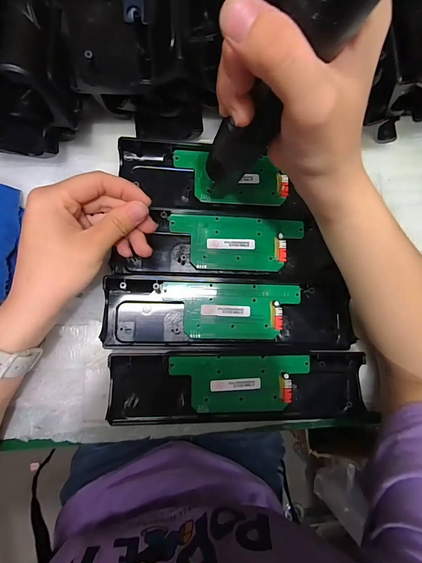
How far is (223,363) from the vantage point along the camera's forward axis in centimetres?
29.8

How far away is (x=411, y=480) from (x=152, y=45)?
0.38m

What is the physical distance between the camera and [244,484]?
1.322ft

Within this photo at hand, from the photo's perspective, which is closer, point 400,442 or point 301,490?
point 400,442

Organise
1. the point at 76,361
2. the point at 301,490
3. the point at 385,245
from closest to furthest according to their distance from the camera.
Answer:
the point at 385,245 → the point at 76,361 → the point at 301,490

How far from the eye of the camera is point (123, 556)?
0.25m

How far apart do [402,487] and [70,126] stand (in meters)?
0.38

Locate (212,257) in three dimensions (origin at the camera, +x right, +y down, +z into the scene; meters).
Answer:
(0.002, -0.024, 0.309)

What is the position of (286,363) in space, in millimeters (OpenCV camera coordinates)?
(74, 81, 305)

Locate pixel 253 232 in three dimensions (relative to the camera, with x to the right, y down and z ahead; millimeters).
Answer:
(44, -50, 317)

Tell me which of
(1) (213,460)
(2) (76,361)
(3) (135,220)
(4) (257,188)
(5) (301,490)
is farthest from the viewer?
(5) (301,490)

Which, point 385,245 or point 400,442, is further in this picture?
point 400,442

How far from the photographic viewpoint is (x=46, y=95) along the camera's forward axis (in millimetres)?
236

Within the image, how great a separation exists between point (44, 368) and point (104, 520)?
0.21 metres

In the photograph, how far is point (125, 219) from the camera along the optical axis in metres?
0.24

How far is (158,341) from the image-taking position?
301 millimetres

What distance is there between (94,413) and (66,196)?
0.20 metres

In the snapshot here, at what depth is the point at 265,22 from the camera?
0.12 m

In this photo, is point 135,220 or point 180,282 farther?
point 180,282

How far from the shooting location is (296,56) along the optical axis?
12.1 cm

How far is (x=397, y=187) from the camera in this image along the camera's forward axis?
354 millimetres

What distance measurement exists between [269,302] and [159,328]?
0.11m

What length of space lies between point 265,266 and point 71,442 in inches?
9.92
